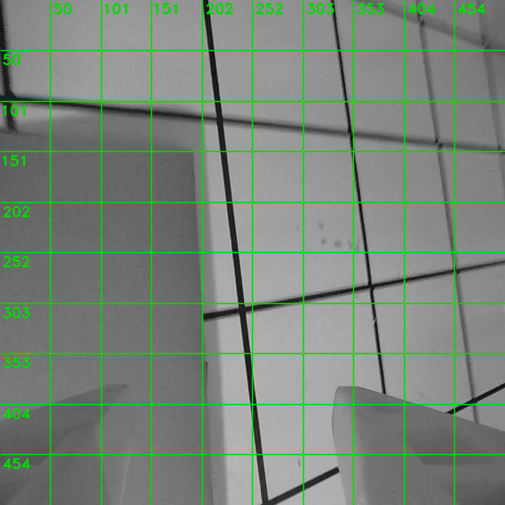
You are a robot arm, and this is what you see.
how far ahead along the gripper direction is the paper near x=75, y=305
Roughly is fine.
0.08 m
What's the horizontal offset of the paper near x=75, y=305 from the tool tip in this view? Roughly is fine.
Left 0.06 m
